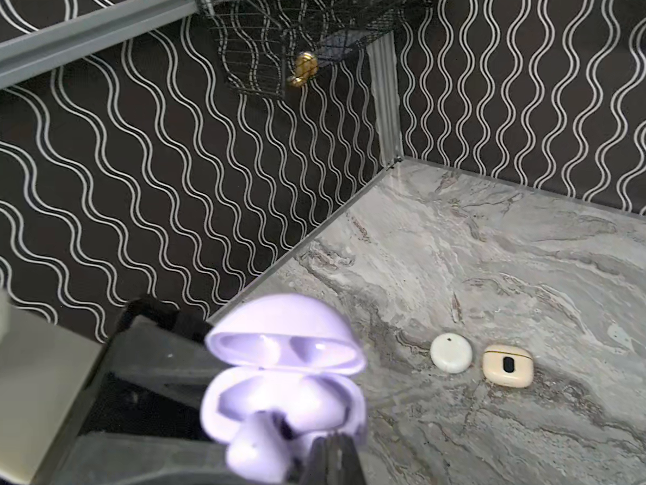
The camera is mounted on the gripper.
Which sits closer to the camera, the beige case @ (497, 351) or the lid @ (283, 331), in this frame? the lid
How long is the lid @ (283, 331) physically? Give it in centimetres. 4 centimetres
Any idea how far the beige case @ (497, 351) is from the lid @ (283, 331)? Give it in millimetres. 400 millimetres
